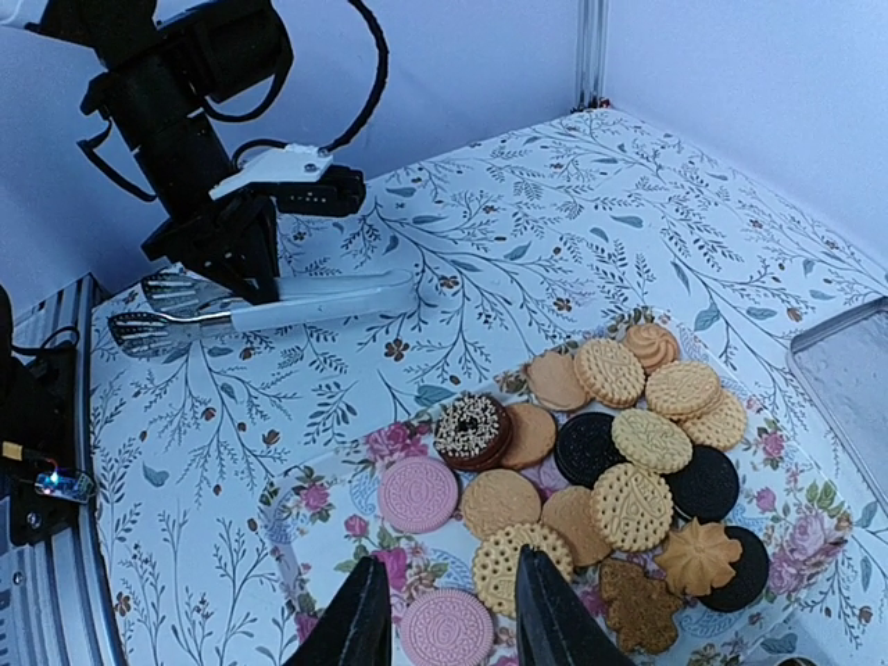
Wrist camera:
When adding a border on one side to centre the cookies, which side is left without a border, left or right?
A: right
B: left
B: left
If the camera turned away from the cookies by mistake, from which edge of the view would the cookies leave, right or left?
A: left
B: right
B: right
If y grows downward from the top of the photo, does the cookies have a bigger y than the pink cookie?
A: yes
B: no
B: no
